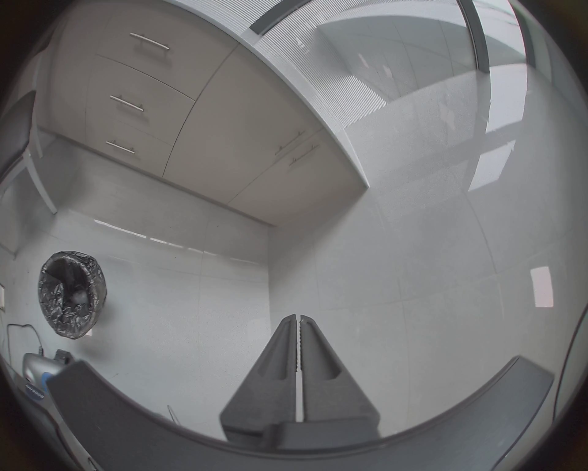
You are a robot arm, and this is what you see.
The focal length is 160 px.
Between pixel (344, 193) and pixel (254, 105), the one closer to the camera is pixel (254, 105).
Between pixel (175, 138) and pixel (323, 302), the one more in the foreground is pixel (175, 138).
In this image, the depth of pixel (434, 304) is roughly 44.8 cm.
